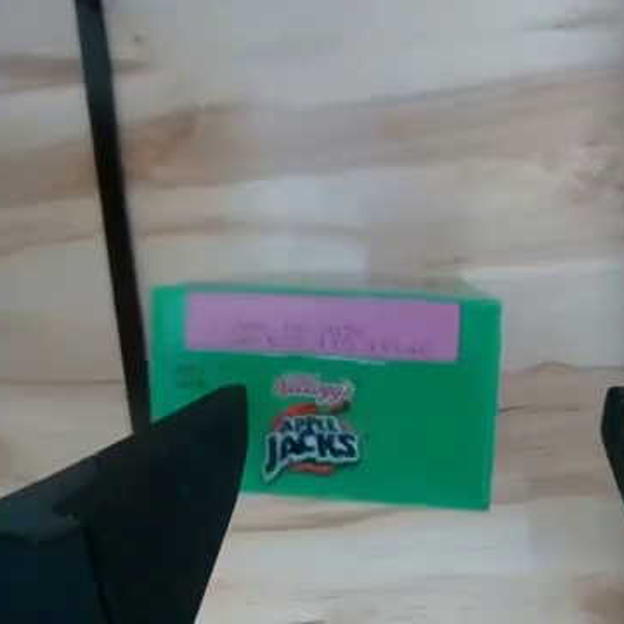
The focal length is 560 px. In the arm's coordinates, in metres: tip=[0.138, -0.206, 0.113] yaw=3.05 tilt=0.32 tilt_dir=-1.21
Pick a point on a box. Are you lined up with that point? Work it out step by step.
Box: at (338, 399)
Spot straight below the gripper: (431, 406)
Gap right in the image ~ -0.019 m
Gap up in the image ~ 0.001 m
Image right, in the arm's axes = (cos(yaw), sin(yaw)) = (cos(3.05), sin(3.05)) = (-0.996, 0.091)
Image up, in the arm's axes = (-sin(yaw), cos(yaw)) = (-0.091, -0.996)
Move = gap right * image right + gap up * image up = -0.019 * (-0.996, 0.091) + 0.001 * (-0.091, -0.996) = (0.019, -0.003) m
Target = tip + move = (0.138, -0.206) + (0.019, -0.003) = (0.157, -0.209) m
Length of the move = sqrt(0.019**2 + (-0.003)**2) = 0.019 m
Lined up (within 0.02 m)? 0.019 < 0.02, so yes
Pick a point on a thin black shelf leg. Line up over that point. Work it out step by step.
Thin black shelf leg: at (103, 174)
Spot straight below the gripper: (431, 406)
Gap right in the image ~ -0.146 m
Gap up in the image ~ 0.069 m
Image right, in the arm's axes = (cos(yaw), sin(yaw)) = (cos(3.05), sin(3.05)) = (-0.996, 0.091)
Image up, in the arm's axes = (-sin(yaw), cos(yaw)) = (-0.091, -0.996)
Move = gap right * image right + gap up * image up = -0.146 * (-0.996, 0.091) + 0.069 * (-0.091, -0.996) = (0.139, -0.082) m
Target = tip + move = (0.138, -0.206) + (0.139, -0.082) = (0.277, -0.288) m
Length of the move = sqrt(0.139**2 + (-0.082)**2) = 0.161 m
Lined up before the move (within 0.02 m)? 0.161 >= 0.02, so no
